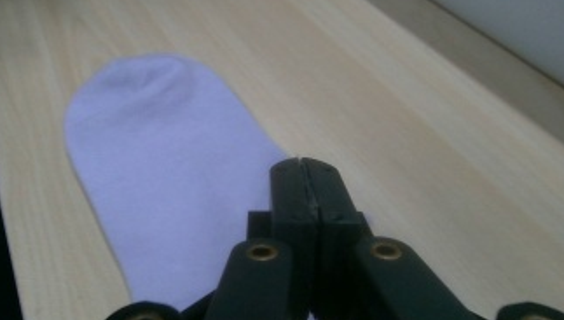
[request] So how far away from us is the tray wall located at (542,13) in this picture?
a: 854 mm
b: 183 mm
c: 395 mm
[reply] b
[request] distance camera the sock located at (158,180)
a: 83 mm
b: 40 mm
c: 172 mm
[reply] c
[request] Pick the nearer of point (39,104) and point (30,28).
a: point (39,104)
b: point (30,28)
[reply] a
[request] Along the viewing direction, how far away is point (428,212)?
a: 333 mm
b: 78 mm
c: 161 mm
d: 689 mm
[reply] c
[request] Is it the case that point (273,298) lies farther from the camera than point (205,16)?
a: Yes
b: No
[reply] b
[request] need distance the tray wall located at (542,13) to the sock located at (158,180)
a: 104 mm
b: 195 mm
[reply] b
